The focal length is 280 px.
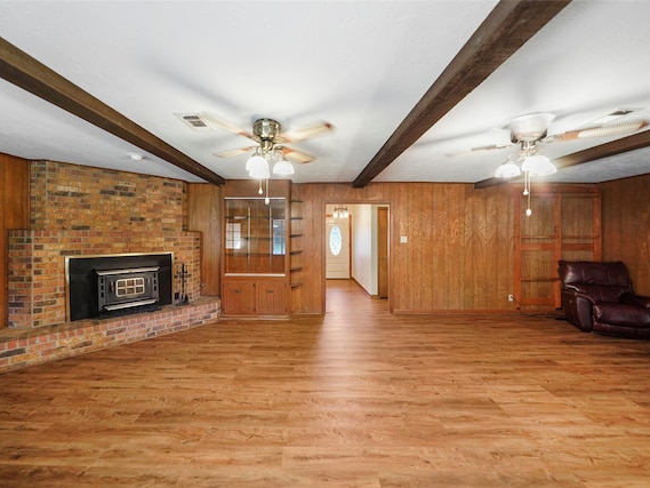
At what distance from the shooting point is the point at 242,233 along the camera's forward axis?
15.8ft

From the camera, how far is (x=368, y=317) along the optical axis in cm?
488

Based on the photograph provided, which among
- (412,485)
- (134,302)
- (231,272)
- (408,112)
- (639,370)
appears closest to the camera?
(412,485)

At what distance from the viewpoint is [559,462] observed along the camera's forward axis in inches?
72.3

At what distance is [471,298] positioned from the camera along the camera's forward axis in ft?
16.8

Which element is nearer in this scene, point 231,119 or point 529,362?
point 231,119

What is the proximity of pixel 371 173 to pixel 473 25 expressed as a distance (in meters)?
2.44

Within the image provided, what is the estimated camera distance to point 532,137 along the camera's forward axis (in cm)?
246

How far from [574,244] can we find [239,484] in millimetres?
6207

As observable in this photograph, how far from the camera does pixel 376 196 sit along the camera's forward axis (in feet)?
16.5

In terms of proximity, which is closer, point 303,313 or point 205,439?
point 205,439

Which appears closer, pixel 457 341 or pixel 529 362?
pixel 529 362

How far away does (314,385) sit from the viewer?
2600 mm

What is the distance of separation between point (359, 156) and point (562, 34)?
2.02 meters

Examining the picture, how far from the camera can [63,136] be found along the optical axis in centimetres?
247

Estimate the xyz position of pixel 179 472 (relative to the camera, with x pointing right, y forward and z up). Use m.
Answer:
(-0.88, 1.63, -1.38)

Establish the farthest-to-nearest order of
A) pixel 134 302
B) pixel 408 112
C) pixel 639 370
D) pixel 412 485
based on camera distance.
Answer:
1. pixel 134 302
2. pixel 639 370
3. pixel 408 112
4. pixel 412 485

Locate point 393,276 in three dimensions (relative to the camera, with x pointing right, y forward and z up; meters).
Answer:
(1.21, 5.09, -0.57)

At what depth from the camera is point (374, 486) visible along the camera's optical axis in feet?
5.29

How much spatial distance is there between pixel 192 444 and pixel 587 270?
578 cm

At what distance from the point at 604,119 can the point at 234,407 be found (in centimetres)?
380

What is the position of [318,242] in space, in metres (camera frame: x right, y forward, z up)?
(-0.14, 5.01, 0.02)

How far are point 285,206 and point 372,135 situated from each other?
2.45 meters
